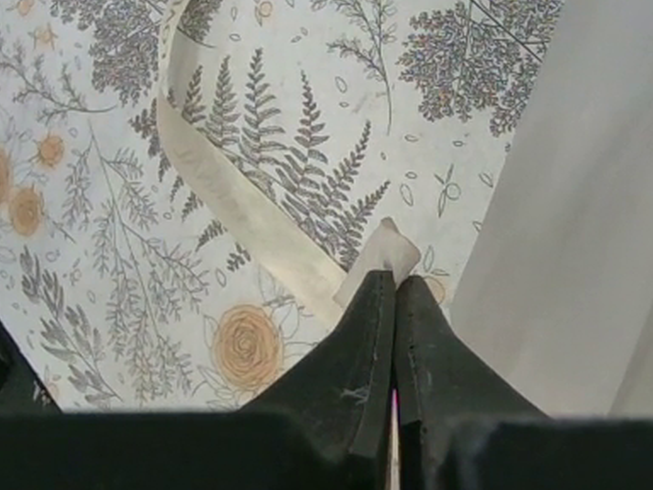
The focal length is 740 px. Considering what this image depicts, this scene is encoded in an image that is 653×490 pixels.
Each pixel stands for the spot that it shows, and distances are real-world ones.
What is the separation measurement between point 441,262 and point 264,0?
6.07 inches

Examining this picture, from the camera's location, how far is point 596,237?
0.649ft

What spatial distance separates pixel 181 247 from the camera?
1.231 ft

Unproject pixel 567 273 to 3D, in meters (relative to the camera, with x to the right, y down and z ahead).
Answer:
(0.067, 0.008, 0.200)

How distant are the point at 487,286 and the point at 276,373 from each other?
15.4 centimetres

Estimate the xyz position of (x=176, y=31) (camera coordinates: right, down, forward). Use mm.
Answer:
(-76, -110, 379)

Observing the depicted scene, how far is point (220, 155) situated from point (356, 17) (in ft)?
0.312

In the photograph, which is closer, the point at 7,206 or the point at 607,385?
the point at 607,385

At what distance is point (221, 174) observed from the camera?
1.185ft

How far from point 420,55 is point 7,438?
0.288 m

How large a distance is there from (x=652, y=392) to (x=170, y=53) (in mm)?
285

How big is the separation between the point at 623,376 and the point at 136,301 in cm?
26.3

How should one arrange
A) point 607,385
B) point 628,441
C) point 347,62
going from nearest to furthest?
point 628,441 → point 607,385 → point 347,62

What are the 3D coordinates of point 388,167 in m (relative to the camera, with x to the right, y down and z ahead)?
(0.027, -0.033, 0.311)

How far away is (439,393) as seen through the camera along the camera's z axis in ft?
0.276

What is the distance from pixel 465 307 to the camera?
8.52 inches

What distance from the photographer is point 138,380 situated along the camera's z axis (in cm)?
38.9

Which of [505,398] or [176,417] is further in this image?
[505,398]

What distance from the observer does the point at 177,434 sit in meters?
0.035

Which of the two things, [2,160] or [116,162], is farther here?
[2,160]

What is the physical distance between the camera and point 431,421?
75 mm

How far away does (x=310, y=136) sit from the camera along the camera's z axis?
0.333 metres

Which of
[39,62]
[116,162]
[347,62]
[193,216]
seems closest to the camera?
[347,62]
